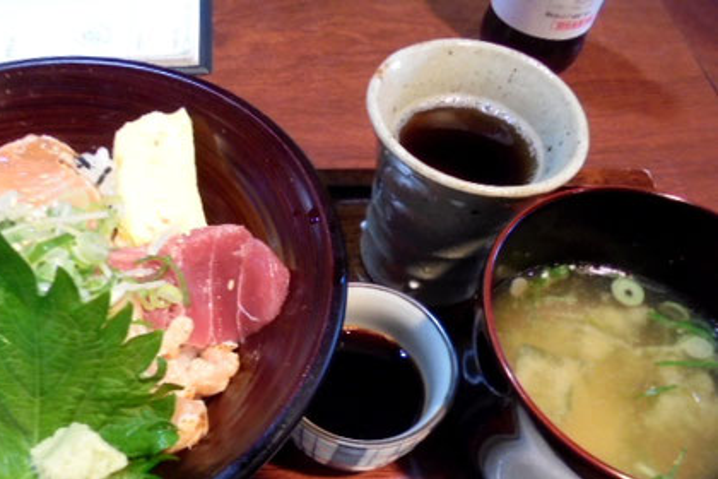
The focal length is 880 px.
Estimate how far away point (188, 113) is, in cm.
29.2
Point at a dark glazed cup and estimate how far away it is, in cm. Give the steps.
Pixel: (440, 204)
Opposite edges: (399, 289), (512, 50)
Apparent size = sqrt((512 - 399)^2 + (289 - 50)^2) = 264 px
Real size ≈ 9.0 cm
Distance = focal length * real size / apparent size = 880 * 9.0 / 264 = 30.0 cm
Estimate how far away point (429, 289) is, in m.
0.317
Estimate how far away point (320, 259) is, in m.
0.258
